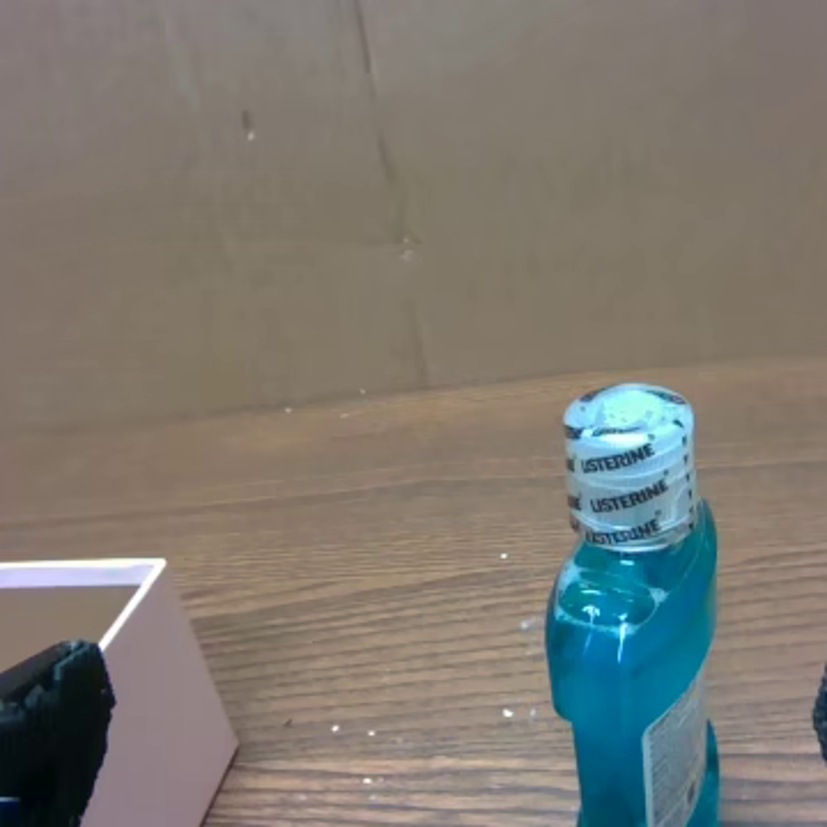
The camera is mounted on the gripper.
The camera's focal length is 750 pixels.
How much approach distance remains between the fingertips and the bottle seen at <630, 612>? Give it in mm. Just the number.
68
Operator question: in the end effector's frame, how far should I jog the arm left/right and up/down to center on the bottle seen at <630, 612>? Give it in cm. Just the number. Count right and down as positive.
+4.1, +4.5
